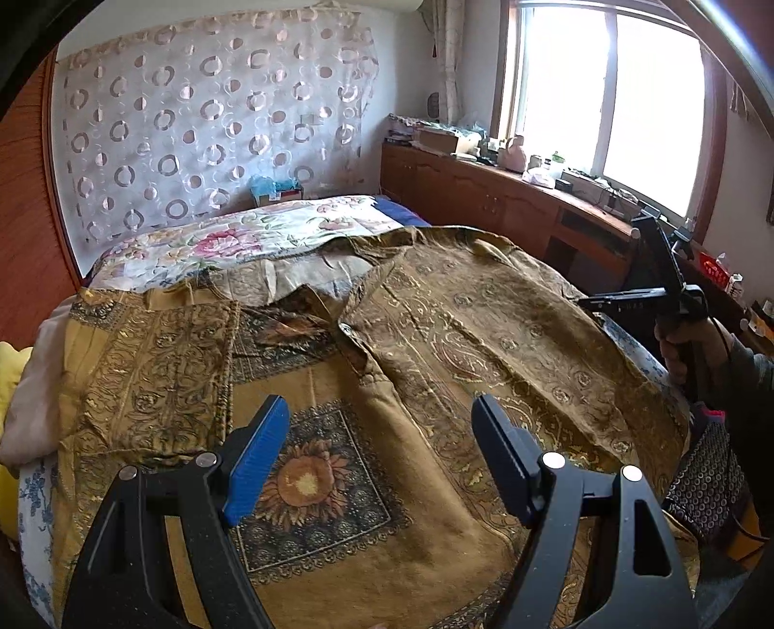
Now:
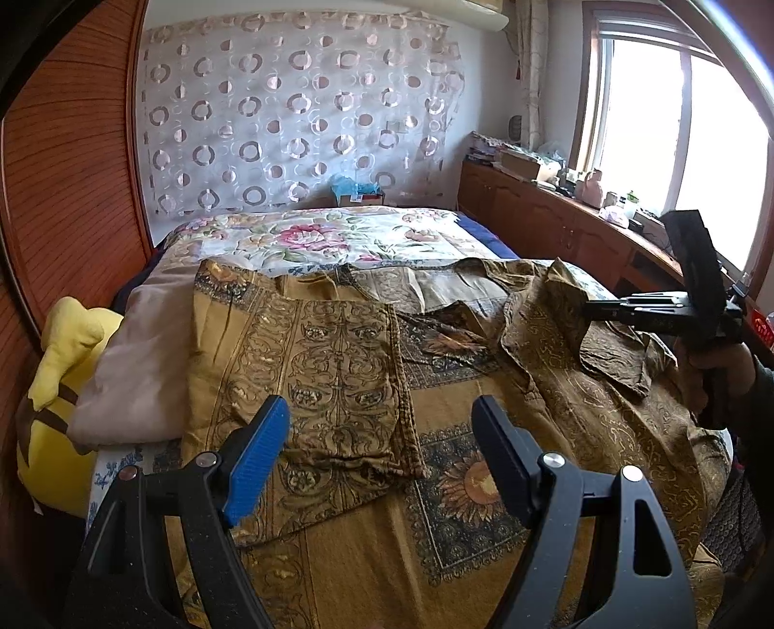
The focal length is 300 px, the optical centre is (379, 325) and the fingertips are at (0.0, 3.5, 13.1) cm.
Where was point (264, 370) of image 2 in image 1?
[116, 381]
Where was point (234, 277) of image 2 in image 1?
[103, 299]
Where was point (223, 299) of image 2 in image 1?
[91, 322]
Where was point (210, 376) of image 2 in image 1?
[72, 392]
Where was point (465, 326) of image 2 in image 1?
[310, 311]
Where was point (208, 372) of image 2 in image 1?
[71, 388]
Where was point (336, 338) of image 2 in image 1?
[181, 342]
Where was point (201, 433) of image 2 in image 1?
[67, 441]
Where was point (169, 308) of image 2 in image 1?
[56, 338]
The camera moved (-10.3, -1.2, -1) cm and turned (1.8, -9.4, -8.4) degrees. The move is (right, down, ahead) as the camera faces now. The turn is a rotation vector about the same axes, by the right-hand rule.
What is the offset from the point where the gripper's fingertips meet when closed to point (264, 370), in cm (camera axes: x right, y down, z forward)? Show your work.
In image 1: (116, 381)
Lens distortion: too large to triangulate
Depth by eye ≈ 20.9 cm
Right of the camera ≈ -8.5 cm
Down from the camera ≈ 3.4 cm
Offset = (right, down, depth) - fingertips = (-8.5, 3.4, 20.9) - (0.0, 3.5, 13.1) = (-8.5, -0.1, 7.8) cm
Would closing now pinch that exact spot? no
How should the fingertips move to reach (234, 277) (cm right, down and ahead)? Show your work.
In image 1: (103, 299)
Lens distortion: too large to triangulate
Depth by eye ≈ 26.6 cm
Right of the camera ≈ -14.2 cm
Down from the camera ≈ -4.7 cm
Offset = (right, down, depth) - fingertips = (-14.2, -4.7, 26.6) - (0.0, 3.5, 13.1) = (-14.2, -8.2, 13.5) cm
Would closing now pinch that exact spot? no
